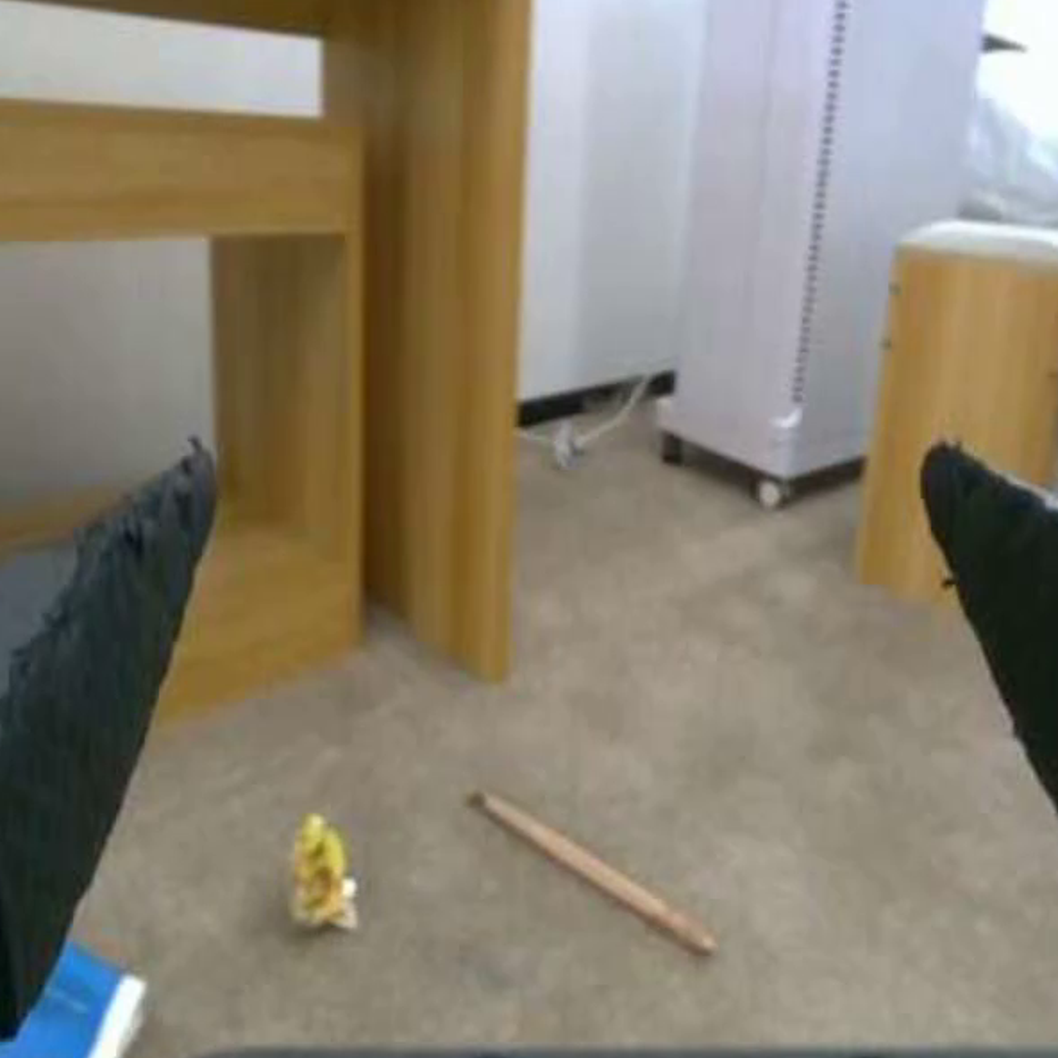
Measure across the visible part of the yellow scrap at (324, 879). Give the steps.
Physical span: about 9.3 cm
Edges: (324, 817), (324, 930)
Span in the image = 930 - 817 = 113 px
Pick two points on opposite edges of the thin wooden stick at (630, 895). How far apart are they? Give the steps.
Physical span: about 25.2 cm
Edges: (474, 794), (715, 950)
Span in the image = sqrt((715 - 474)^2 + (950 - 794)^2) = 287 px
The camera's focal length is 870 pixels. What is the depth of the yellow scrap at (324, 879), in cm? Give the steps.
Depth = focal length * physical span / span in the image = 870 * 9.3 / 113 = 71.6 cm
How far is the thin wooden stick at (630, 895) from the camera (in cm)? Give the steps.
Depth = focal length * physical span / span in the image = 870 * 25.2 / 287 = 76.4 cm
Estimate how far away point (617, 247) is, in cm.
200.4
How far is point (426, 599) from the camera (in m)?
1.097
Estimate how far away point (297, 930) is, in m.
0.702
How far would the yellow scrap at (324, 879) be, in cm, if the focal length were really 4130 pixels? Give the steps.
Depth = focal length * physical span / span in the image = 4130 * 9.3 / 113 = 339.9 cm
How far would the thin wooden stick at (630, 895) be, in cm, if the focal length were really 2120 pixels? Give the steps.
Depth = focal length * physical span / span in the image = 2120 * 25.2 / 287 = 186.1 cm
